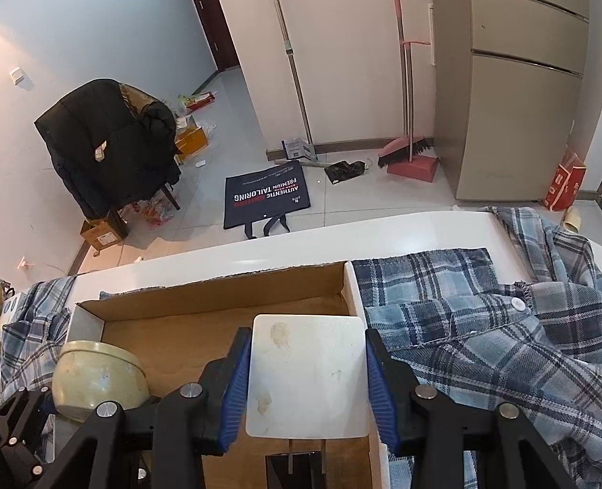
What is the depth value of point 481,109?
32.3 inches
How far does point 485,329 lie from the point of view of this shot?
6.1 inches
Range to point 352,122?
55.9 inches
Depth estimate for point 223,90, please.
112.9 inches
distance from camera to point 484,248?
8.4 inches
Estimate depth: point 268,87.
51.6 inches
Tell me how far into the scene point 468,328 sits, measured from the camera.
6.3 inches
How far is point 223,90 located from point 268,87?
76.6 inches
